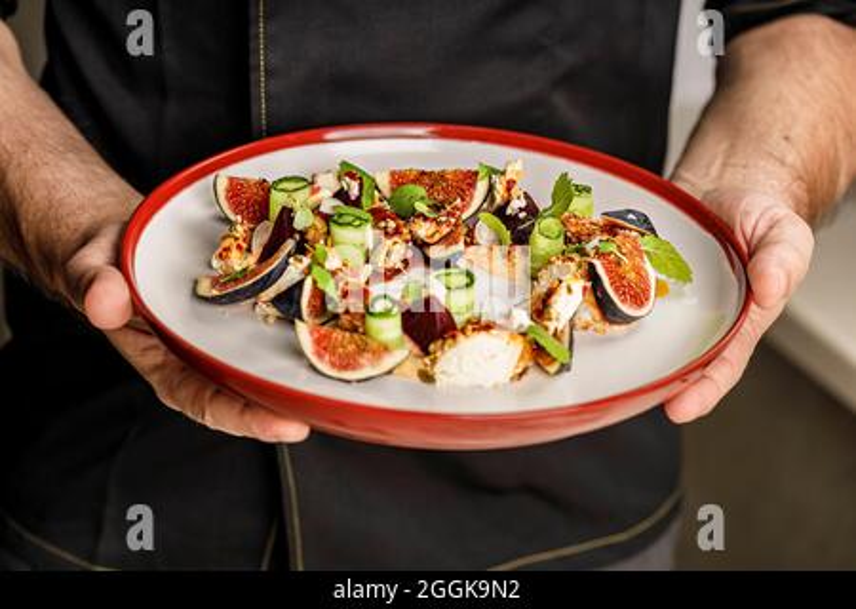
Find the depth of the fig slice seen at (347, 353). Give it in metres. Roughly is fine. Reply in plain English. -> It's 0.73 m away.
Depth of the oval plate seen at (419, 404) from the viewer? Give it in metres. Roughly is fine. Reply in plain English. -> The depth is 0.72 m.
Along whichever side is longest, how long is the oval plate seen at (419, 404)? Give it in metres. Roughly is fine. Reply in plain English. -> Looks like 0.28 m.
how long is the thing, the fig slice seen at (347, 353)
Give it in metres. Roughly is fine. Reply in plain English. -> Looks like 0.04 m.
Can you tell how far the salad on plate seen at (434, 271) is from the camera? Give it in metres. Roughly is fine. Reply in plain English. -> That's 0.80 m.
